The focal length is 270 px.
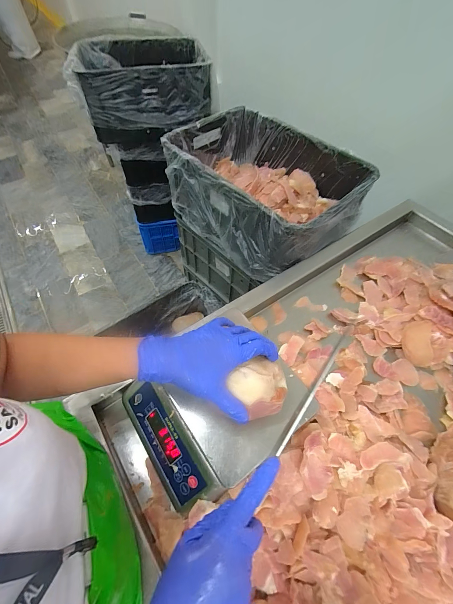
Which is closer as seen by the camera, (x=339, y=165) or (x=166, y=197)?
(x=339, y=165)

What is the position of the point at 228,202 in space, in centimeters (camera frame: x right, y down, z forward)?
(0.5, -25.3, 68.9)

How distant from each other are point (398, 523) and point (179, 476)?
0.316 m

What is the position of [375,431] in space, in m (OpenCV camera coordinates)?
(0.253, 0.220, 0.462)

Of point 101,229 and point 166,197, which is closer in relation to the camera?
point 166,197

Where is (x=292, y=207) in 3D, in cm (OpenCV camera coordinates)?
(18.4, -26.1, 75.2)

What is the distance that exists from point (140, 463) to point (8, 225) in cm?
231.2

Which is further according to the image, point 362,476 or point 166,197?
point 166,197

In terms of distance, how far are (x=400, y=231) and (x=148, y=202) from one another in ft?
3.996

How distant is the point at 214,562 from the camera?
0.234 meters

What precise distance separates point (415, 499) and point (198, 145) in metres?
0.981

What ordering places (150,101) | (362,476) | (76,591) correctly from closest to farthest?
(76,591) < (362,476) < (150,101)

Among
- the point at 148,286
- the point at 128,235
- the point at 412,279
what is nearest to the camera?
the point at 412,279

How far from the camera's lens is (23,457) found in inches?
8.47

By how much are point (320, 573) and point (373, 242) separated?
0.754 m

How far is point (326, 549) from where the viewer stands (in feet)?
1.206

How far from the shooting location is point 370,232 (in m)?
0.736

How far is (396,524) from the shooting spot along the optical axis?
38.3 cm

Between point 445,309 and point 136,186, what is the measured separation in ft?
4.579

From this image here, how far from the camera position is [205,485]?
0.394 meters

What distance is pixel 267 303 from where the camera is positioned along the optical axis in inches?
25.15

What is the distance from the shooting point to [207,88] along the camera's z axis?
104.6cm

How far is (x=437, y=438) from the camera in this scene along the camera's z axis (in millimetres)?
492
